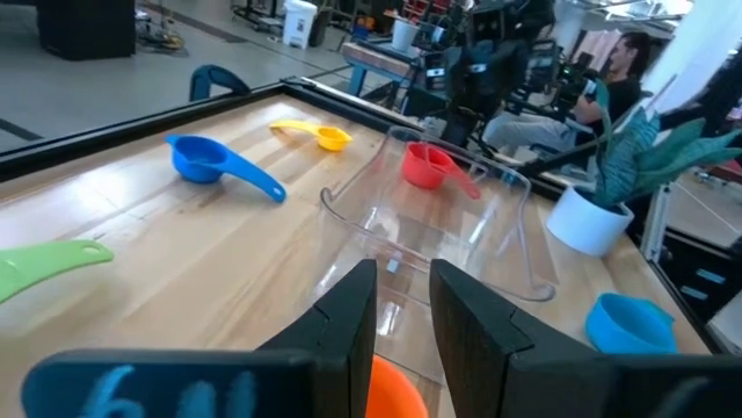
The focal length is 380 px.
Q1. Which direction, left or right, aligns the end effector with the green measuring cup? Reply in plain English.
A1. Left, no doubt.

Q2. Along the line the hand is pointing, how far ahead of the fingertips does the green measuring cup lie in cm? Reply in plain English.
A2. Around 11.2 cm to go.

